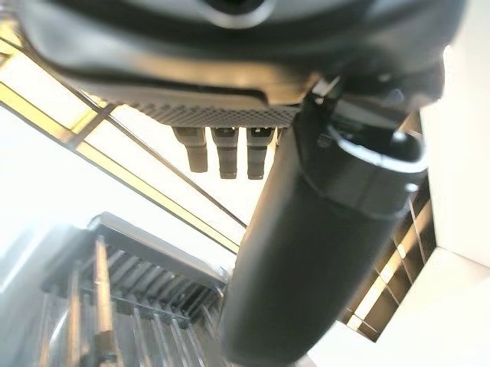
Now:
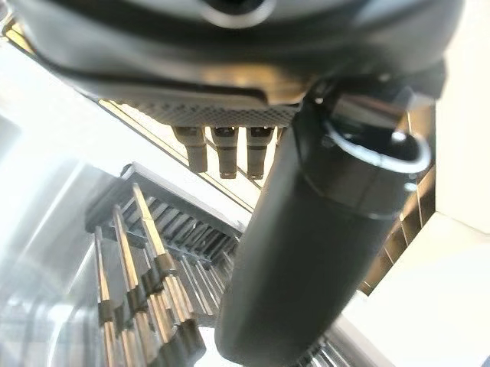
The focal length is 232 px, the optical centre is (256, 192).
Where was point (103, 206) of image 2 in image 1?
[63, 263]
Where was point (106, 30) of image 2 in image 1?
on the gripper
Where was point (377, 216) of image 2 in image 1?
on the gripper
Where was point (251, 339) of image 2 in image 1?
on the gripper
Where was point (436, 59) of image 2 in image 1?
on the gripper
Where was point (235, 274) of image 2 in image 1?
on the gripper
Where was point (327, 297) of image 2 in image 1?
on the gripper
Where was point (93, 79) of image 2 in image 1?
on the gripper
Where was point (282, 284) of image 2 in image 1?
on the gripper
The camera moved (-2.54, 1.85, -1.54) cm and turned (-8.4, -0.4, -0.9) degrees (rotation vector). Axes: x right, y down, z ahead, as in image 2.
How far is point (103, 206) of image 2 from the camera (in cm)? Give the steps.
Same point in image 1: (63, 263)
Lens distortion: small
With the camera's turn undone = (63, 263) rotated by (8.4, 0.4, 0.9) degrees = (71, 224)
Shift in x = 71 - 103 = -32 px
Pixels from centre = 71 - 256 = -185 px
Depth = (focal length * move right - pixels from centre * move ahead) / shift = (232 * (-2.54) - (-185) * (-1.54)) / (-32) = (-589.28 - 284.9) / (-32) = -874.18 / (-32) = 27.3 cm
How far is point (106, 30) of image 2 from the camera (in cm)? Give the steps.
Same point in image 1: it moves with the camera, so can't triangulate
Estimated depth: about 4.1 cm
